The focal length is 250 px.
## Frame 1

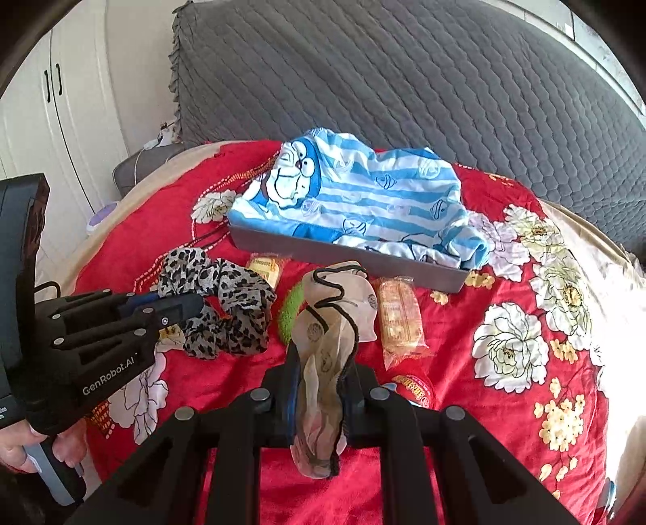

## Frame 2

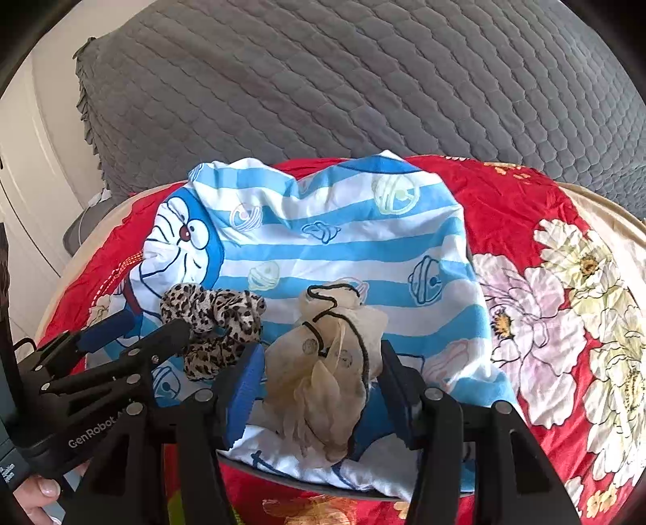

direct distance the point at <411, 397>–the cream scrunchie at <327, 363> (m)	0.043
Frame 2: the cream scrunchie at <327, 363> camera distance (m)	0.106
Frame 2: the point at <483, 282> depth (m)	0.177
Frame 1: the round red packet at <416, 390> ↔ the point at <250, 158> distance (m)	0.533
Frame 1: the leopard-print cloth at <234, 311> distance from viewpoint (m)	0.149
